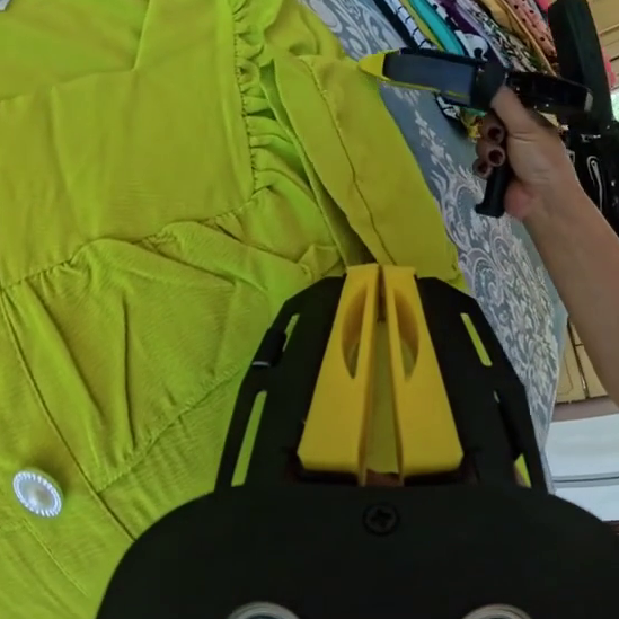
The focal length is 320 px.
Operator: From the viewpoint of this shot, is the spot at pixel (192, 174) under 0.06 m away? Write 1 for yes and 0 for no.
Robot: 0
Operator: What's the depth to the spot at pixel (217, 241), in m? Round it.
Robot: 0.15 m
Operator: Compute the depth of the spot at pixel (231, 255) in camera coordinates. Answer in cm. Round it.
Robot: 15 cm
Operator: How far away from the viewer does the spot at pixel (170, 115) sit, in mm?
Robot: 143 mm
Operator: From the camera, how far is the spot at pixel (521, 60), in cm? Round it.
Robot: 33 cm
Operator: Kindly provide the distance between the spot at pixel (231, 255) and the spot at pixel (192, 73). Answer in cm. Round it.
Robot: 12 cm
